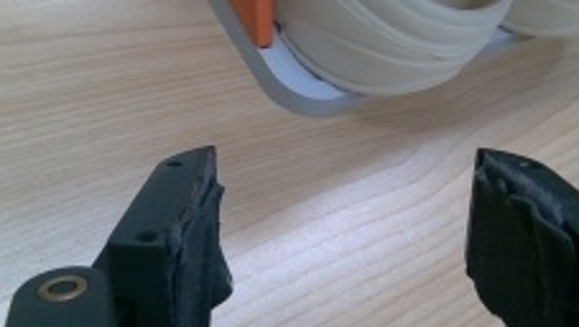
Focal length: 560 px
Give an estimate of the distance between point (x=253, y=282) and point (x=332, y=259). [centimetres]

They're about 3.2 cm apart.

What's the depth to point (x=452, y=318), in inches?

About 8.2 in from the camera.

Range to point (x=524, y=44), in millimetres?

Depth: 304 mm.

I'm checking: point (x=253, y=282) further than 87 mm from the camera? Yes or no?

Yes.

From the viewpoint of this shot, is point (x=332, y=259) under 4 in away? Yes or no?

No.

